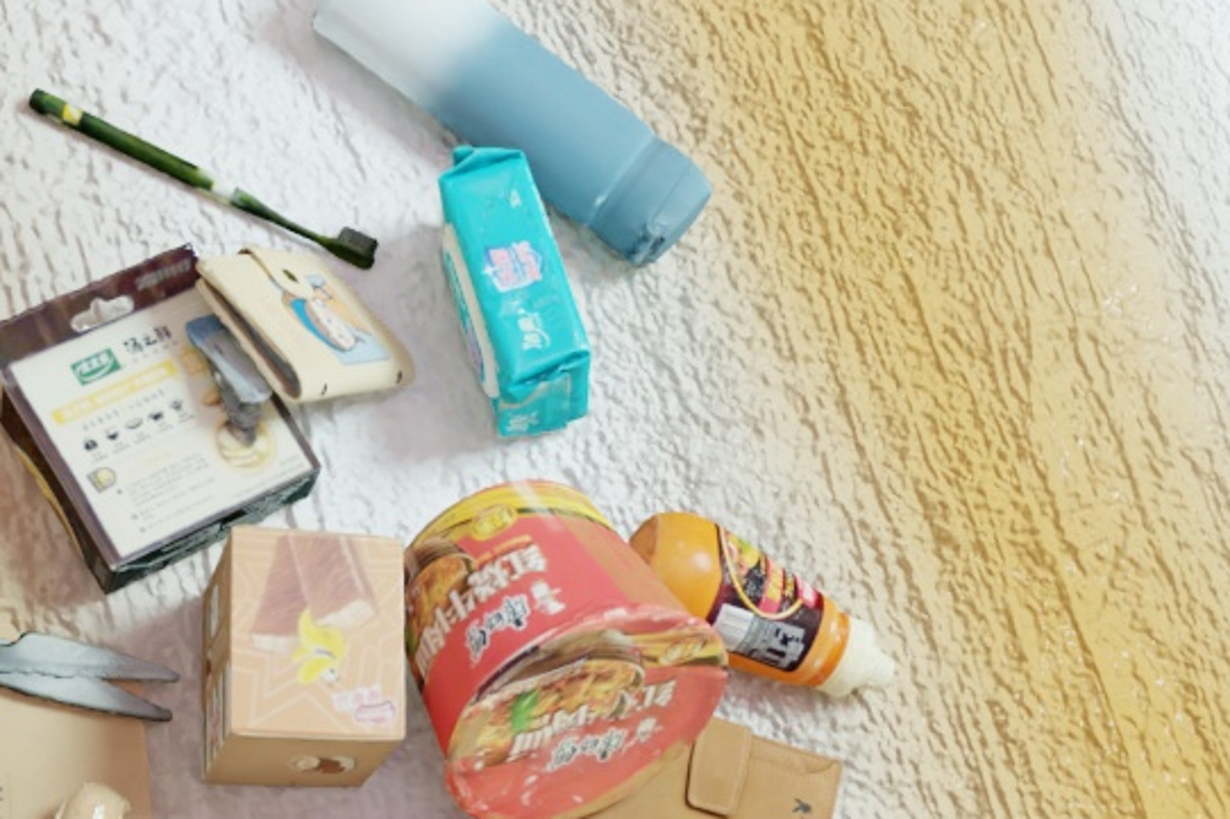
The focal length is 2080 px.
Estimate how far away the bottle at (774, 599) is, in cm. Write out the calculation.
Edge pixels: (639, 525), (878, 687)
Real size: about 14.3 cm
Apparent size = sqrt((878 - 639)^2 + (687 - 525)^2) = 289 px
Depth = focal length * real size / apparent size = 2080 * 14.3 / 289 = 102.9 cm
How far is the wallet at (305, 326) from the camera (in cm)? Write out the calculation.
Edge pixels: (199, 260), (411, 378)
Real size: about 11.5 cm
Apparent size = sqrt((411 - 199)^2 + (378 - 260)^2) = 243 px
Depth = focal length * real size / apparent size = 2080 * 11.5 / 243 = 98.4 cm
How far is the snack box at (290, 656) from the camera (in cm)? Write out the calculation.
Edge pixels: (303, 530), (303, 787)
Real size: about 11.5 cm
Apparent size = 787 - 530 = 257 px
Depth = focal length * real size / apparent size = 2080 * 11.5 / 257 = 93.1 cm
